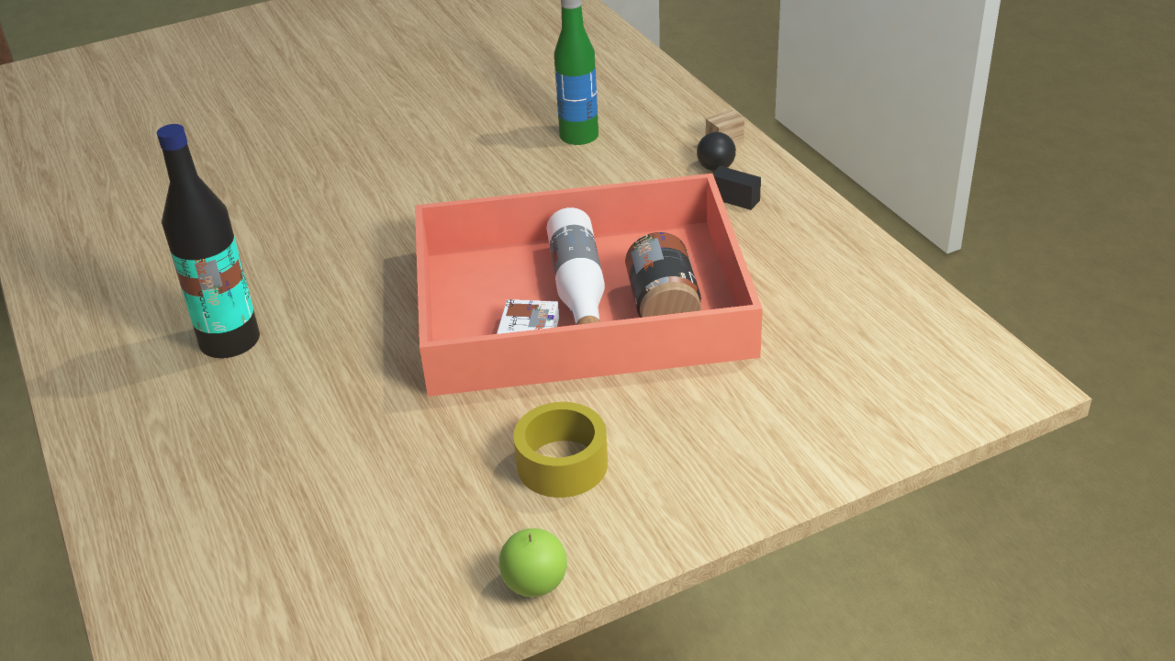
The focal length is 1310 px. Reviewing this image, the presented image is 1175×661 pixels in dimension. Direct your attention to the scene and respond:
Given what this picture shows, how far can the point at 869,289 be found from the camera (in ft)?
5.472

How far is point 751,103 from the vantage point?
3.791m

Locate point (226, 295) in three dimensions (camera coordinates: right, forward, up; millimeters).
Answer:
(-433, 1571, 42)

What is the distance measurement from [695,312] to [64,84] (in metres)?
1.282

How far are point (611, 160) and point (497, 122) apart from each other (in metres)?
0.216

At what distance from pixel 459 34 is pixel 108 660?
1341mm

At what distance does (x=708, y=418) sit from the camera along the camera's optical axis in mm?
1496

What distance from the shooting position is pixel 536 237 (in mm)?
1779

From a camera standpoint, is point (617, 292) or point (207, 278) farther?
point (617, 292)

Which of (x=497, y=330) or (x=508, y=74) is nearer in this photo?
(x=497, y=330)

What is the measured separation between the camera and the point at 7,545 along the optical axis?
257.5 cm

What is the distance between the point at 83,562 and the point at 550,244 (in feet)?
2.252

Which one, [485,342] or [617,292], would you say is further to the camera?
[617,292]

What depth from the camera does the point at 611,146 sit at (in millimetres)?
1972

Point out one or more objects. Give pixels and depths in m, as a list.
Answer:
- jar (662, 275): 1.574 m

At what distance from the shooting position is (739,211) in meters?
1.819

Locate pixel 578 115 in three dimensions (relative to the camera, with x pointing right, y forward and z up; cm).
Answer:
(-1.3, 194.7, 32.0)

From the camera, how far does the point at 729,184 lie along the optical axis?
1816 millimetres
